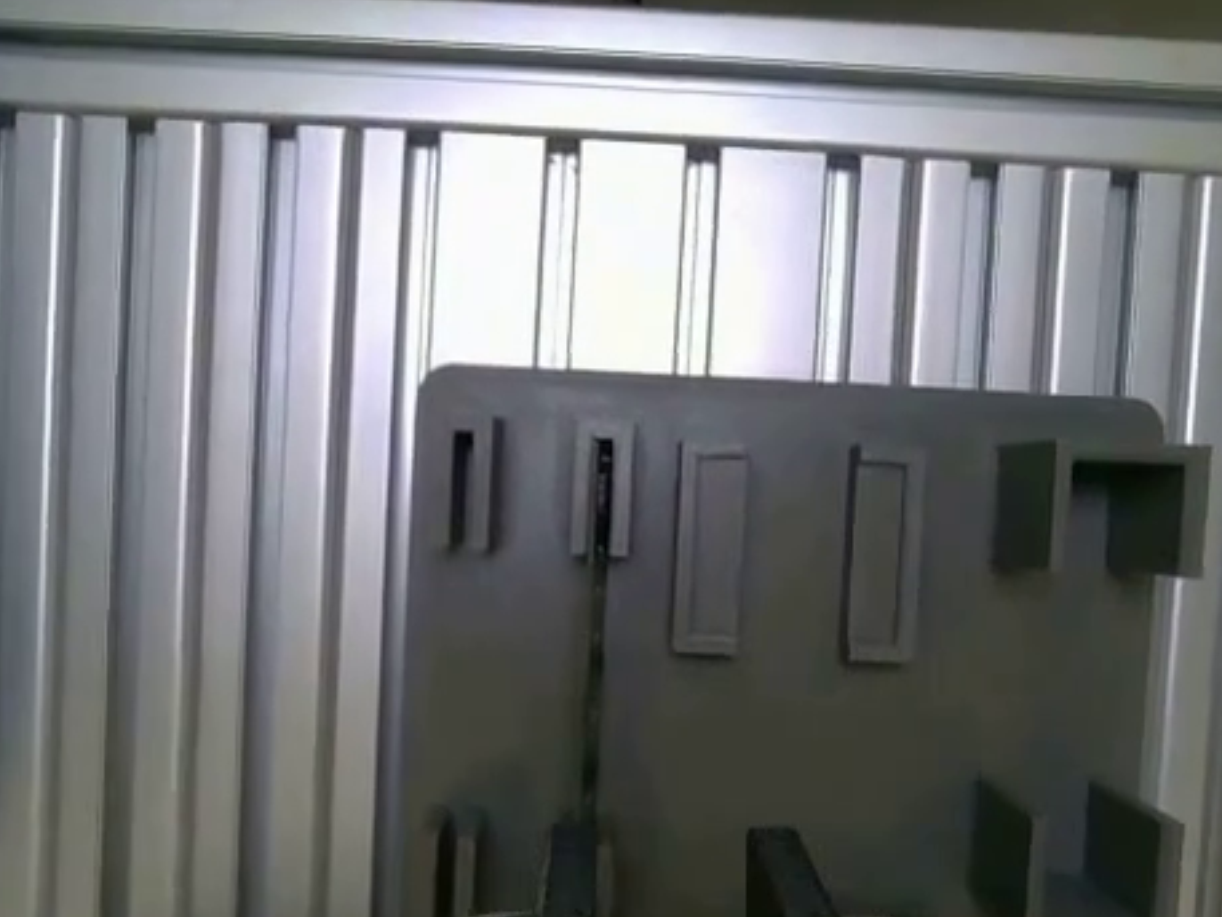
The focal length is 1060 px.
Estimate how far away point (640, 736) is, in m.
0.29
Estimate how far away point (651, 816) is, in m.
0.29
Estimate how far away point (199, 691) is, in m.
0.30
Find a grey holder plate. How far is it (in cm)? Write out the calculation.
Location: (883, 592)
Edges: (388, 740), (1138, 779)
Span in pixels = sqrt((1138 - 388)^2 + (779 - 740)^2) = 751 px
Physical span ≈ 21.3 cm
Depth = focal length * physical span / span in pixels = 1060 * 21.3 / 751 = 30.1 cm
